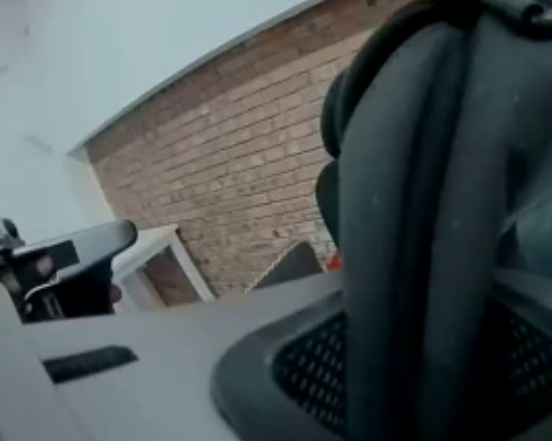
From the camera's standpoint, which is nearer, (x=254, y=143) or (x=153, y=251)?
(x=254, y=143)

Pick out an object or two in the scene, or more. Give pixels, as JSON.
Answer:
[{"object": "strap", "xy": [429, 130]}]

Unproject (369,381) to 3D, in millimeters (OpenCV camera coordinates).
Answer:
(23, 48, 92)

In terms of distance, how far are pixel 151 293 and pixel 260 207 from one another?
5.319 feet

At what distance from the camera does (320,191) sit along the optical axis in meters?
0.565

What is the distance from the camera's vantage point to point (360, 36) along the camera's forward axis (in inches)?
35.04

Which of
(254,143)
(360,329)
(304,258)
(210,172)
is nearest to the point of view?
(360,329)

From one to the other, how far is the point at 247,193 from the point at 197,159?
0.326m

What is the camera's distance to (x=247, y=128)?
1.362m

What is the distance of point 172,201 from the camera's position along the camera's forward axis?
1.986 metres

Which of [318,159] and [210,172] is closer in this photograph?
[318,159]

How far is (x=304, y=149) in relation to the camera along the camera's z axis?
124.2 centimetres

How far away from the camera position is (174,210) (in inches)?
79.20

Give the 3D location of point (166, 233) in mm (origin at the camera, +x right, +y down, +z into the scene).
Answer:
(-644, 87, 2056)

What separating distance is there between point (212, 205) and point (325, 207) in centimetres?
126.4

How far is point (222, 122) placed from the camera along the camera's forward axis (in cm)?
143.3

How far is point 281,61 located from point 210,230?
1.060 metres

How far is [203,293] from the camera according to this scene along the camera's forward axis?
7.221 feet
